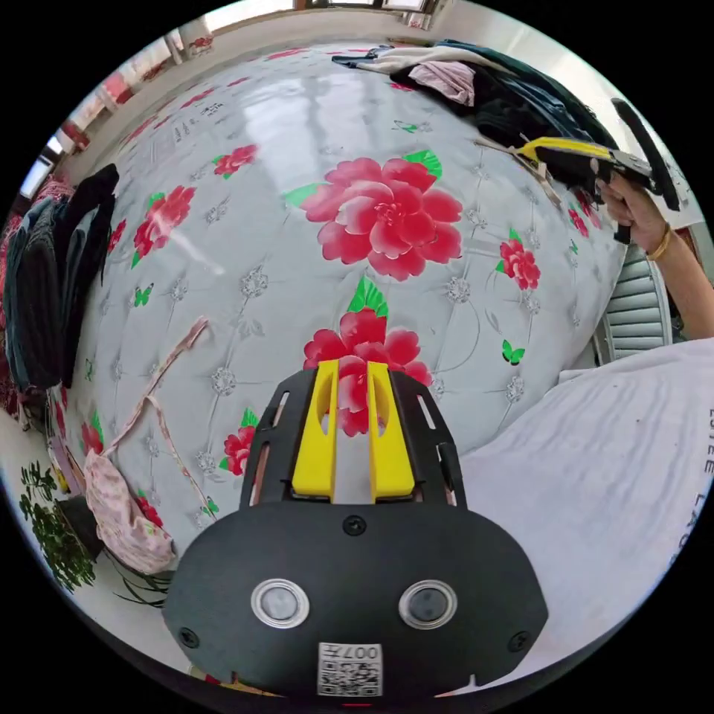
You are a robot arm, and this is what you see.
Farther one, the point at (442, 296) or the point at (408, 462)?
the point at (442, 296)
From this vantage point, how far off is the point at (239, 209)? Roughly is fine. Don't use digits.
twenty-two centimetres
Quick one: depth of the point at (191, 472)? Roughly is fine. Don't use digits.
twenty-two centimetres
Tell me how far into the scene the point at (211, 219) sits, measured from the camera. Roughly is fine. Don't use digits.
twenty-one centimetres
At what distance from the camera does the point at (416, 309) appear? Roughly is fine. Don't use digits.
twenty-three centimetres
Given 10 centimetres, is the point at (323, 477) nearer the camera than that?
yes
